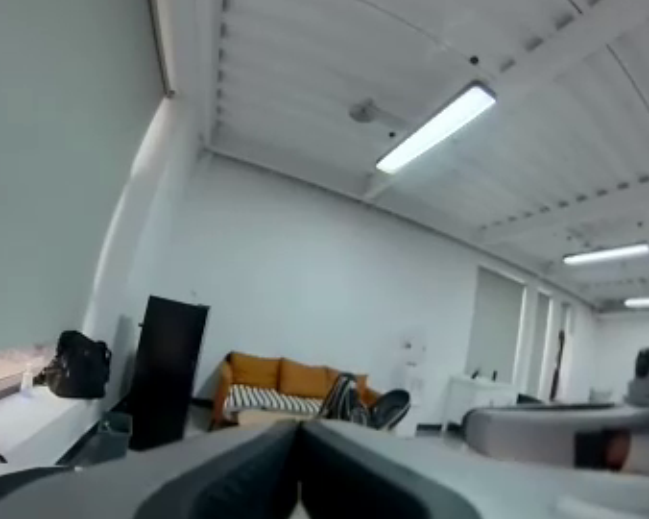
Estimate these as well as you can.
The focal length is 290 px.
(1) What is the distance between the camera and the point at (561, 306)?
[a] 12.12 m
[b] 7.84 m
[c] 18.73 m
[d] 5.07 m
Solution: [d] 5.07 m
(2) What is the distance between the camera and the point at (438, 93)?
[a] 2.01 m
[b] 3.87 m
Solution: [a] 2.01 m
(3) What is the distance between the camera and the point at (396, 377)?
[a] 6.78 m
[b] 3.38 m
[c] 1.69 m
Solution: [b] 3.38 m
(4) What is the distance between the camera and the point at (383, 231)?
[a] 3.68 m
[b] 7.45 m
[c] 5.24 m
[d] 2.59 m
Solution: [a] 3.68 m
(5) What is the distance between the camera and the point at (432, 404)?
[a] 3.51 m
[b] 0.88 m
[c] 1.75 m
Solution: [a] 3.51 m
